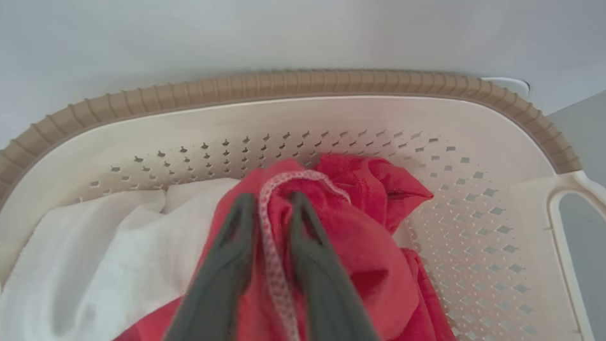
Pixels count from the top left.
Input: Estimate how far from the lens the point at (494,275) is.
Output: Approx. 8.6 inches.
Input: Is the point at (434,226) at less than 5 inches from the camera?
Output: No.
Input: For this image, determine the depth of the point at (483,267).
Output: Approx. 8.9 inches.
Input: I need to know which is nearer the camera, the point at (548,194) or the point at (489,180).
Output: The point at (548,194).
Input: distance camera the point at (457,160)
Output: Approx. 9.1 inches.
